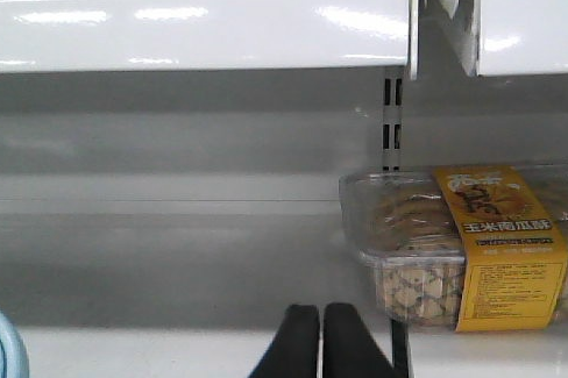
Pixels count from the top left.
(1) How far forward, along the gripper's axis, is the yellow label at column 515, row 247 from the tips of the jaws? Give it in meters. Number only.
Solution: 0.264
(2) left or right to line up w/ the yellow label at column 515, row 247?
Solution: right
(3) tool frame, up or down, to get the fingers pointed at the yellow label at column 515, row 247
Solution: down
